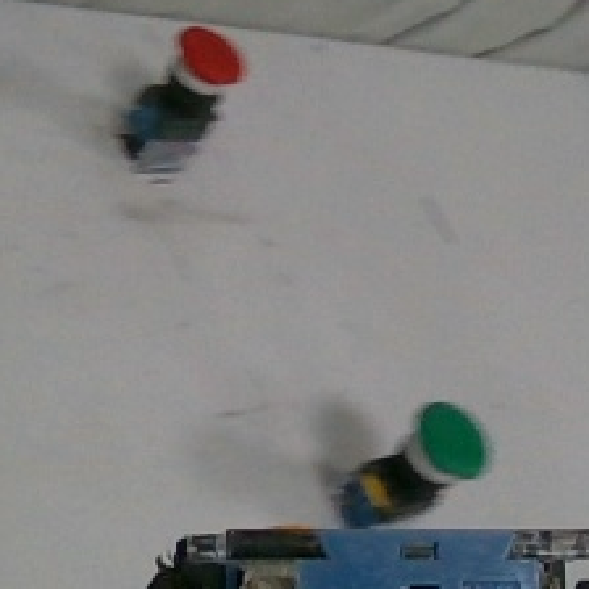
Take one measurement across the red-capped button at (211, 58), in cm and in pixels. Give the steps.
True size ≈ 3.6 cm
Endpoints: (184, 31), (236, 83)
Size in pixels = sqrt((236 - 184)^2 + (83 - 31)^2) = 74 px
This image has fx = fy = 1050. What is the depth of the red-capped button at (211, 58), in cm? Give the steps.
Distance from the camera = focal length * true size / size in pixels = 1050 * 3.6 / 74 = 51.1 cm
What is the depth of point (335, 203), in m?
0.638
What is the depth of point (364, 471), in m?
0.477
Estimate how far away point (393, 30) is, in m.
0.750
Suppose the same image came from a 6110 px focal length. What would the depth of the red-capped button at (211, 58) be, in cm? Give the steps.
Distance from the camera = focal length * true size / size in pixels = 6110 * 3.6 / 74 = 297.2 cm
